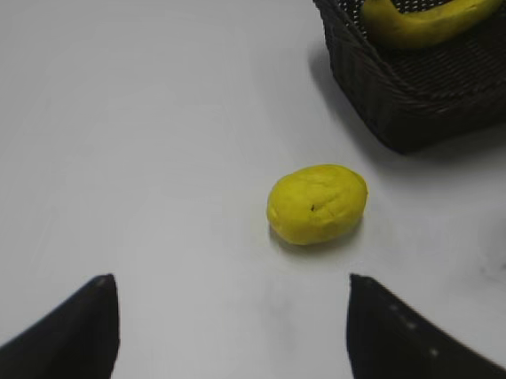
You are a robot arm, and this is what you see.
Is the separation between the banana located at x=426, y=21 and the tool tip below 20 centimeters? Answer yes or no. no
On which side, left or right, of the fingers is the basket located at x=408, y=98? right
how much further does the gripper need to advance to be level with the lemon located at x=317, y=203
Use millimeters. 208 millimeters
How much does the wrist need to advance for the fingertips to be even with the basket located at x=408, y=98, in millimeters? 233 millimeters
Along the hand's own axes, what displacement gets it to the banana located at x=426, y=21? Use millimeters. 199 millimeters to the right, 78 millimeters up, 375 millimeters forward
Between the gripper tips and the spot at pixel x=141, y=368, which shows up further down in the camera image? the spot at pixel x=141, y=368
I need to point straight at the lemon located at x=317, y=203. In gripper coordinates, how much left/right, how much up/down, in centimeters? 6.8 centimeters to the right, 5.3 centimeters down
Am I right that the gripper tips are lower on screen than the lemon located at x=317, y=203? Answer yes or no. yes
